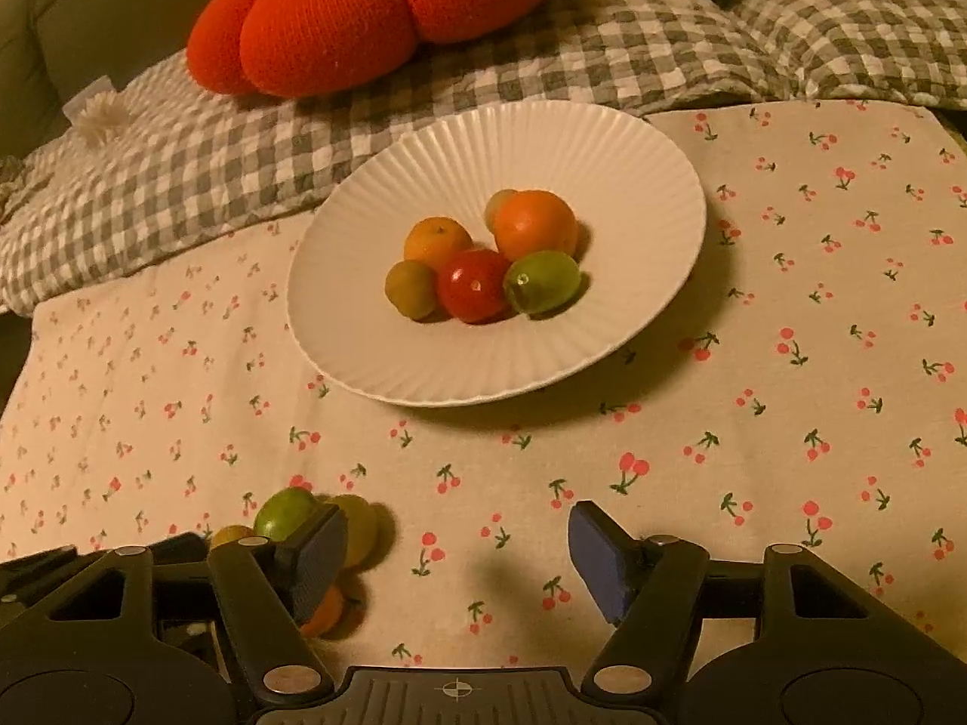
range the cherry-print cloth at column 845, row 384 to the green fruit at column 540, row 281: 141 millimeters
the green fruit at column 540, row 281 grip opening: 35 millimeters
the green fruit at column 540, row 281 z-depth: 236 millimeters
